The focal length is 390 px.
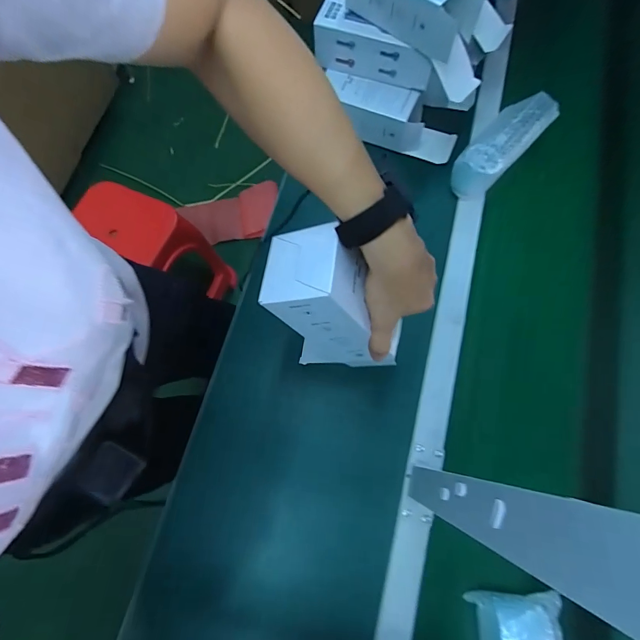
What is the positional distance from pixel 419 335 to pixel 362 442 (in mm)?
195

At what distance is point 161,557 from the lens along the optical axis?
1.728 ft

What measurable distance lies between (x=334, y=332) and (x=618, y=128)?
0.69 m

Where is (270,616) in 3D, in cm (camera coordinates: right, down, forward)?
(-6.5, 39.0, 50.9)

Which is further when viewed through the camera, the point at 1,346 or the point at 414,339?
the point at 414,339

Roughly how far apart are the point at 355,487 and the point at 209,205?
117.6cm

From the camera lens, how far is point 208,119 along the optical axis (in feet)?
5.22

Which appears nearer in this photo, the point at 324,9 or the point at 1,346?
the point at 1,346

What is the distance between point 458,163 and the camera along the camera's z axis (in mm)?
603

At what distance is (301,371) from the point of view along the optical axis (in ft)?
2.08

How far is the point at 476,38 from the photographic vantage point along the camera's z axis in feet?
1.91

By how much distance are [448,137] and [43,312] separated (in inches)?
27.17

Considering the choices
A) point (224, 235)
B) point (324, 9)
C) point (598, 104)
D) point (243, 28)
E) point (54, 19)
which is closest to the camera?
point (54, 19)

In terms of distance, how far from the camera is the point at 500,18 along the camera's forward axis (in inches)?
24.08

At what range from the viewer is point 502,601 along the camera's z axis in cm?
44.1

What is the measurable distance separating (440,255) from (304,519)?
0.48m

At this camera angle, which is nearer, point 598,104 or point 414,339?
point 414,339

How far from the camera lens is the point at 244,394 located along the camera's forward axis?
2.057ft

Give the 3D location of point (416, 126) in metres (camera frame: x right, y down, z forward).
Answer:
(0.157, -0.315, 0.629)

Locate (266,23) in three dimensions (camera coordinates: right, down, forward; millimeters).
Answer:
(-37, -203, 265)

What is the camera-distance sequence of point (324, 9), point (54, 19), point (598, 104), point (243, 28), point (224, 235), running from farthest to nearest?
point (224, 235)
point (598, 104)
point (324, 9)
point (243, 28)
point (54, 19)

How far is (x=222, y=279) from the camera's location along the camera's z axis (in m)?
1.36

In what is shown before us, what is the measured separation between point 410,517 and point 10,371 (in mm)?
479
